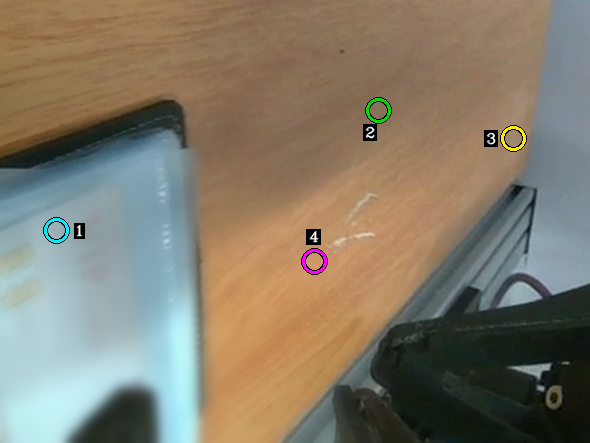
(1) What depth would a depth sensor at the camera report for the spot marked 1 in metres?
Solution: 0.130 metres.
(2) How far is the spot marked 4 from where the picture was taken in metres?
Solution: Looks like 0.264 metres.
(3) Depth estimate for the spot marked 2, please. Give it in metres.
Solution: It's about 0.286 metres away.
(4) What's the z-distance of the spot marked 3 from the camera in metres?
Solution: Estimated at 0.541 metres.
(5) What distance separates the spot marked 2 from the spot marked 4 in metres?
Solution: roughly 0.075 metres
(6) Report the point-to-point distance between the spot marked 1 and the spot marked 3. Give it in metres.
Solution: That's roughly 0.476 metres.
